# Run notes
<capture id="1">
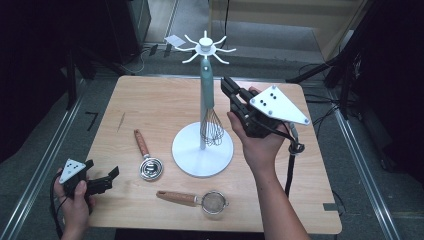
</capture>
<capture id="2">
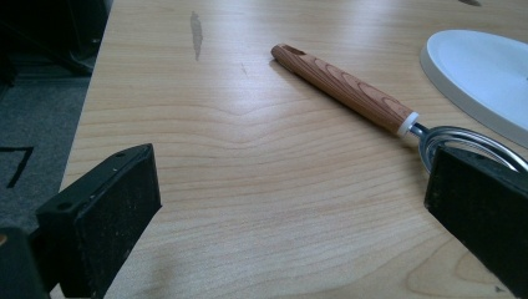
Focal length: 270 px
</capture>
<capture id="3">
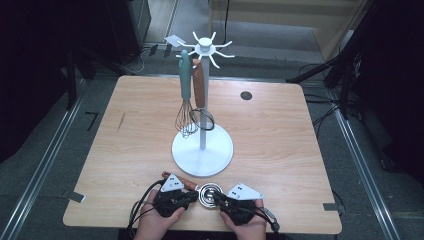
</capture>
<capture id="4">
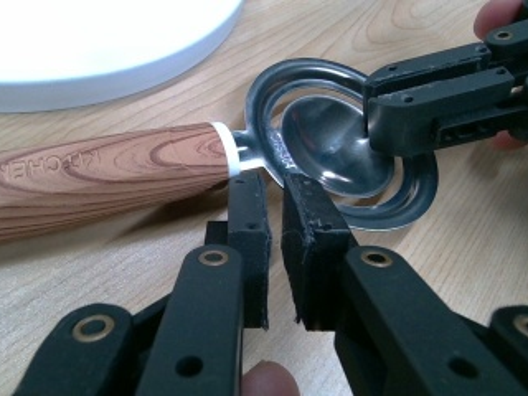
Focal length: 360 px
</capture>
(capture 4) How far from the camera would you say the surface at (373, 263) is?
5.7cm
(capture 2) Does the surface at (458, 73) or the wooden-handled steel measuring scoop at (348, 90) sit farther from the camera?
the surface at (458, 73)
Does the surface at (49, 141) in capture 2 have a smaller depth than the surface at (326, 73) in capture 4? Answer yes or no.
no
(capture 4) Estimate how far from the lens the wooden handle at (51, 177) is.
7.9cm
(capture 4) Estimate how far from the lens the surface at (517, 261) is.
15.1cm
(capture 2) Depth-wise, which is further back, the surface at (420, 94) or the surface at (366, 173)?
the surface at (420, 94)
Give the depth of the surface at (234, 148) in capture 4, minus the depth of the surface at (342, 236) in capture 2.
-3.6cm
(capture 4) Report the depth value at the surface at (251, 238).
6.5cm
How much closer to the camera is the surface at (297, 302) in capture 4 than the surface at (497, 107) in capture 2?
13.7cm
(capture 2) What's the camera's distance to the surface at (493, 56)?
28.1cm
